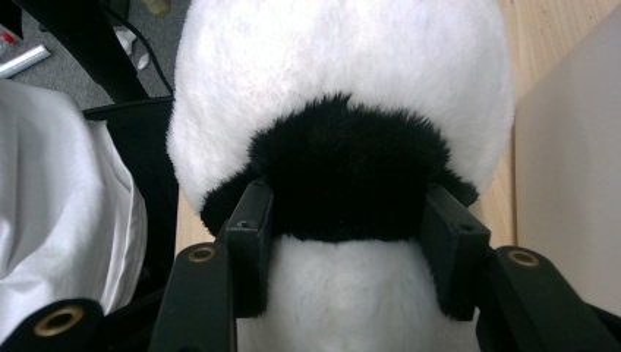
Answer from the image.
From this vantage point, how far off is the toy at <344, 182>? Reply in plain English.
From where the picture was taken, the toy at <344, 182> is about 8.7 centimeters away.
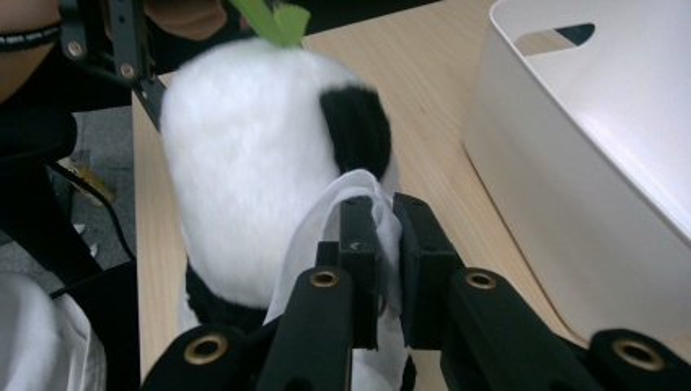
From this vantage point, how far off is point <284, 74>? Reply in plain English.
From where the picture was taken, point <284, 74> is about 14.5 centimeters away.
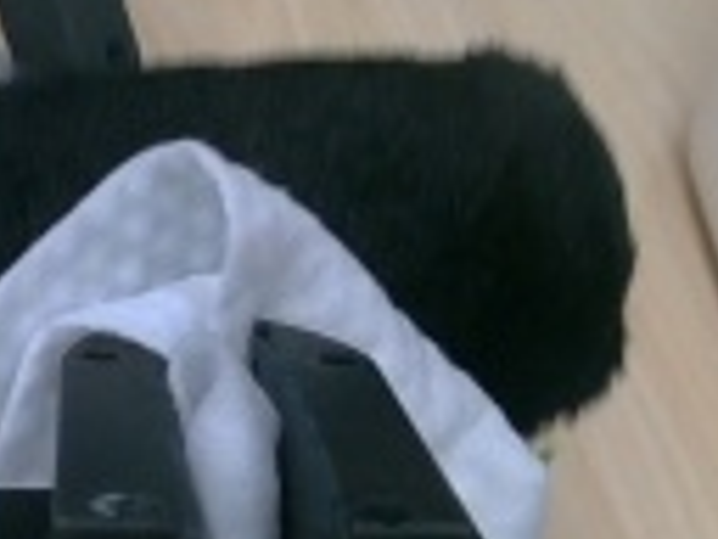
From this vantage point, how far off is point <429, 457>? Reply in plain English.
From where the picture was taken, point <429, 457> is about 8.6 centimeters away.
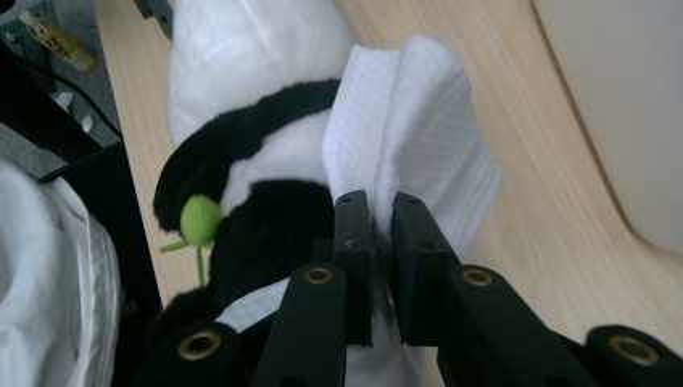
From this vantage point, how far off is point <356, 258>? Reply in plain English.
From where the picture was taken, point <356, 258> is about 7.6 centimeters away.
